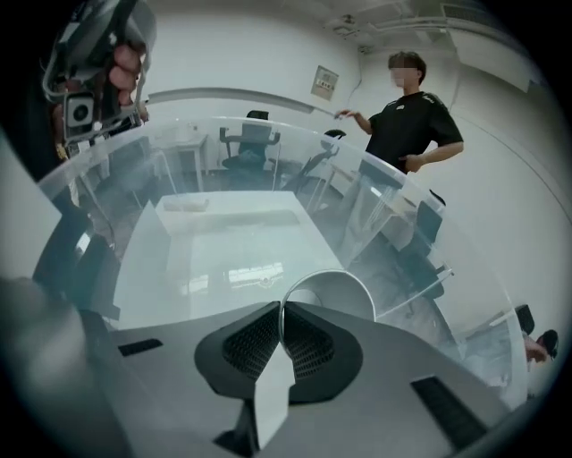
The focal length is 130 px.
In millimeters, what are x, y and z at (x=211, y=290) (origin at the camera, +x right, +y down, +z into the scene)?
(-181, 145, 297)

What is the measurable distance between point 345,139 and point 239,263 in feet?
9.896

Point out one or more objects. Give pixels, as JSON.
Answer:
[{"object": "black shirt", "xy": [411, 126]}, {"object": "cup", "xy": [325, 292]}]

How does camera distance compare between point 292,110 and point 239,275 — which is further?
point 292,110

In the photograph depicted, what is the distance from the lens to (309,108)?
1.859 metres

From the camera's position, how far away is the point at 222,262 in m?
0.348

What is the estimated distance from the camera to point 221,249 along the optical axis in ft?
1.215

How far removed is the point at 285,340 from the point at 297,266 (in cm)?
31.0

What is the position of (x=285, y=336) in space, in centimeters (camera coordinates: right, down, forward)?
(0.1, 8.4, 9.2)

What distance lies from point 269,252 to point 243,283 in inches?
4.67

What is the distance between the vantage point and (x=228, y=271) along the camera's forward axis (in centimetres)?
33.7

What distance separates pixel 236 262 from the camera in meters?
0.359

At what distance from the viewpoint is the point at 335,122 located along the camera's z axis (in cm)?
217.1

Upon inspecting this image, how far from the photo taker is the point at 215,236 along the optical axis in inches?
15.31

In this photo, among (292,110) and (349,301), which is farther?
(292,110)

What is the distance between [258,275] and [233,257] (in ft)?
0.288

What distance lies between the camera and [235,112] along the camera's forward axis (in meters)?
1.587
